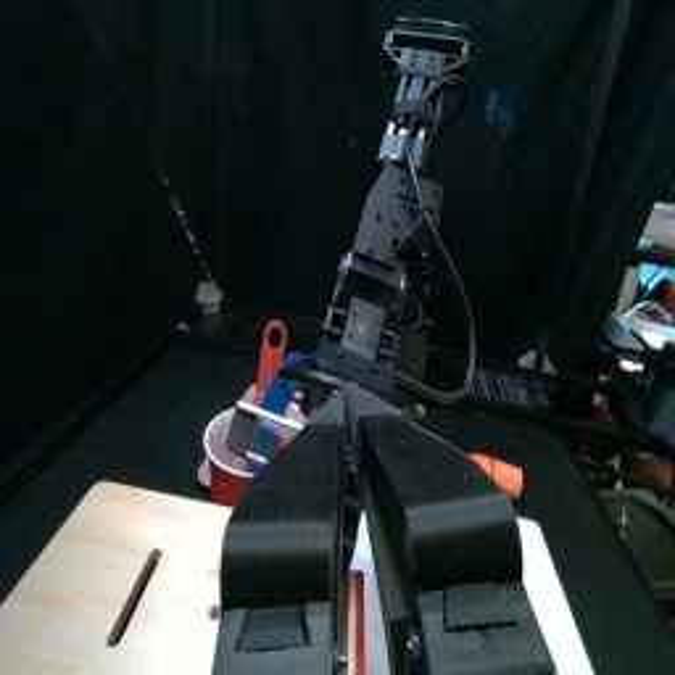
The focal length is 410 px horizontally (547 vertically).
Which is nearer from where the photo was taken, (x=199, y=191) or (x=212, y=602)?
(x=212, y=602)

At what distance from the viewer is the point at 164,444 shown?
55.1cm

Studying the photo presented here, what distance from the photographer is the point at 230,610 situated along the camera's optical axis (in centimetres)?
7.0

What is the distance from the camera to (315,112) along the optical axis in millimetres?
844

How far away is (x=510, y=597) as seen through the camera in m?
0.07

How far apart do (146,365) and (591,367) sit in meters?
0.88

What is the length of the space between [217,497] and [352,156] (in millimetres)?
634

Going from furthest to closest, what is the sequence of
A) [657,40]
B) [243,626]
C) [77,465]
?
[657,40] > [77,465] > [243,626]

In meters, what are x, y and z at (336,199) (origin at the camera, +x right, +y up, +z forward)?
(-0.009, 0.232, 0.881)

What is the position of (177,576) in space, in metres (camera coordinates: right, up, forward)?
(-0.109, -0.117, 0.275)

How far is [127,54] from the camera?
610 mm

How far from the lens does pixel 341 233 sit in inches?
35.32

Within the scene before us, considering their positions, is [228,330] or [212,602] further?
[228,330]

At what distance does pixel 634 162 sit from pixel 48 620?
97.7cm

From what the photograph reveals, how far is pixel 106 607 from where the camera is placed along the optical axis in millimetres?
253

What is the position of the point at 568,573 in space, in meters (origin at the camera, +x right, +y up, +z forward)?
(0.261, -0.197, 0.466)

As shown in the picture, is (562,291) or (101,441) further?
(562,291)

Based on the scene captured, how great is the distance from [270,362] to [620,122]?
77.0 cm

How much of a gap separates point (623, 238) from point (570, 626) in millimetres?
624

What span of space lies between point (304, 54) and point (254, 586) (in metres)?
0.89

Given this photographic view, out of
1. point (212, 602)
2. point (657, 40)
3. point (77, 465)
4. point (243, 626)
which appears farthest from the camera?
point (657, 40)

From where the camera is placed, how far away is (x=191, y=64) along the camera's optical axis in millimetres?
781

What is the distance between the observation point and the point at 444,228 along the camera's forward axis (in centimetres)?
86.0
